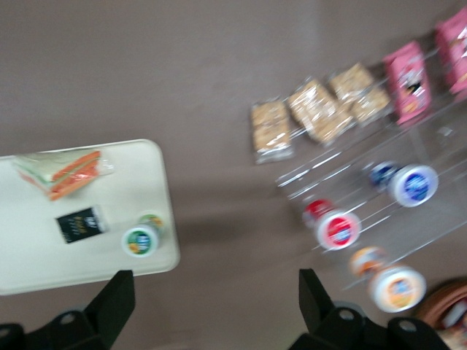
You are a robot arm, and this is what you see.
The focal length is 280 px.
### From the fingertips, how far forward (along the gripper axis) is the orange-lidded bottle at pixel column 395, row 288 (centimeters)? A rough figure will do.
~18 centimeters

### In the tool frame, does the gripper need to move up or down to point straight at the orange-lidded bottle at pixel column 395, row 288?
Down

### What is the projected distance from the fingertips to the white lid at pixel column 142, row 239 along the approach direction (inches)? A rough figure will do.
~12 inches

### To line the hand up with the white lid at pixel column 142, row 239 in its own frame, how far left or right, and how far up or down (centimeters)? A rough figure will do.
Left: 15 centimeters and down: 9 centimeters

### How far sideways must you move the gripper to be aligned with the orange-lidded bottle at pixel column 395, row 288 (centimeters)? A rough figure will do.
Right: 21 centimeters

